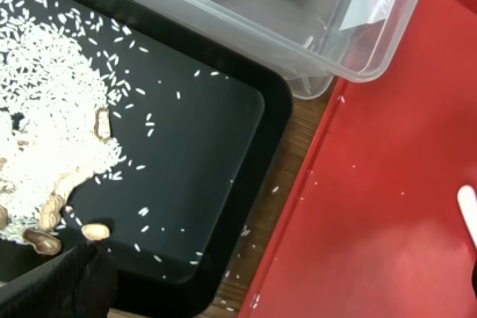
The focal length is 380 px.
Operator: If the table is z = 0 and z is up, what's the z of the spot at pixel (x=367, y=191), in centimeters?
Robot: 0.0
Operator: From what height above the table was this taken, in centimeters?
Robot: 30.0
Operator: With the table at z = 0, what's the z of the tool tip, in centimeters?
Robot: 21.1
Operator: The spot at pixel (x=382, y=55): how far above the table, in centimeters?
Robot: 10.3
